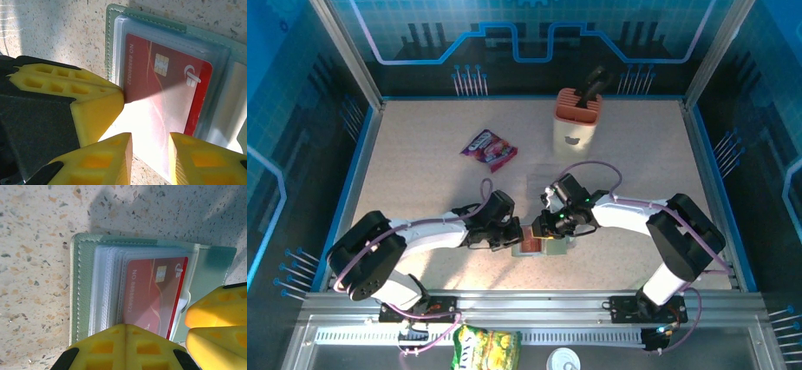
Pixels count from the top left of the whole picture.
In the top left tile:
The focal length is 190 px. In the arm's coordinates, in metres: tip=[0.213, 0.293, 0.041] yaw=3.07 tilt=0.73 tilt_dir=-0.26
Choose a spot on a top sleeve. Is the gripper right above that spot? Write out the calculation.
Top sleeve: at (161, 80)
Going straight down, the gripper lands at: (171, 125)
Gap right in the picture ≈ -0.008 m
Gap up in the picture ≈ 0.026 m
Picture right, in the arm's axes = (cos(yaw), sin(yaw)) = (cos(3.07), sin(3.07)) = (-0.997, 0.072)
Picture up, in the arm's axes = (-sin(yaw), cos(yaw)) = (-0.072, -0.997)
Move = gap right * picture right + gap up * picture up = -0.008 * (-0.997, 0.072) + 0.026 * (-0.072, -0.997) = (0.006, -0.026) m
New position = tip + move = (0.213, 0.293) + (0.006, -0.026) = (0.219, 0.267) m
Distance to move = sqrt(0.006^2 + (-0.026)^2) = 0.027 m
Lined up (within 0.02 m)? 0.027 >= 0.02, so no
